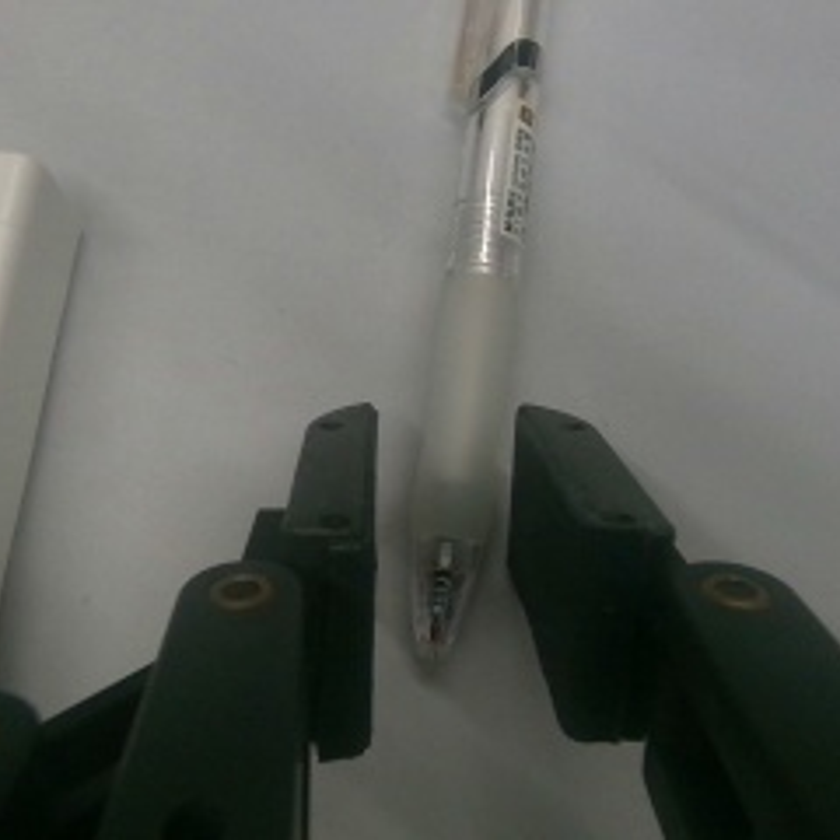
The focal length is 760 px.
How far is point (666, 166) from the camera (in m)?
0.13
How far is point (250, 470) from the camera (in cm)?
11.5
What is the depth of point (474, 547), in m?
0.10
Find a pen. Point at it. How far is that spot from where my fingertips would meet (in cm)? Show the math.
Where the fingertips would meet: pixel (424, 464), depth ≈ 11.2 cm
Pen: pixel (460, 481), depth ≈ 10.7 cm
Ahead = object depth − fingertip depth = 10.7 − 11.2 = -0.5 cm
Right of the fingertips ≈ 0.5 cm
Down from the fingertips ≈ 0.2 cm
Distance = √(ahead² + right² + down²) = √((-0.5)² + 0.5² + 0.2²) = 0.7 cm
